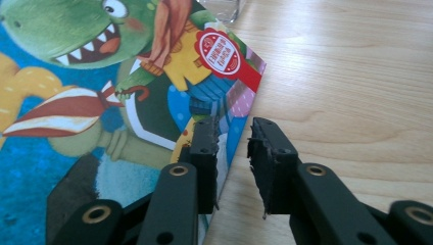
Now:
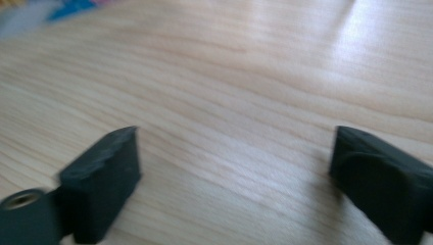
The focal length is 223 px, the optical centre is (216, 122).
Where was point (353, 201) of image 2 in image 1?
on the gripper
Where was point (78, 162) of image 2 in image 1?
on the gripper
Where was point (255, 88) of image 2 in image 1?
hidden
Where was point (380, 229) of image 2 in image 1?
on the gripper
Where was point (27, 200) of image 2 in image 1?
on the gripper
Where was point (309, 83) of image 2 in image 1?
hidden
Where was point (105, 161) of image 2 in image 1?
on the gripper
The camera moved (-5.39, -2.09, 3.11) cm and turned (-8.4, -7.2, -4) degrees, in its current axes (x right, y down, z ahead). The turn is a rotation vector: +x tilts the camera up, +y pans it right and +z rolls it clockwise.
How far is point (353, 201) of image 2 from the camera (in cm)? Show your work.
Match in image 1: it moves with the camera, so can't triangulate
Depth by eye ≈ 7.5 cm
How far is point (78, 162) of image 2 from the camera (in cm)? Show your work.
Match in image 1: it moves with the camera, so can't triangulate
Depth by eye ≈ 6.3 cm
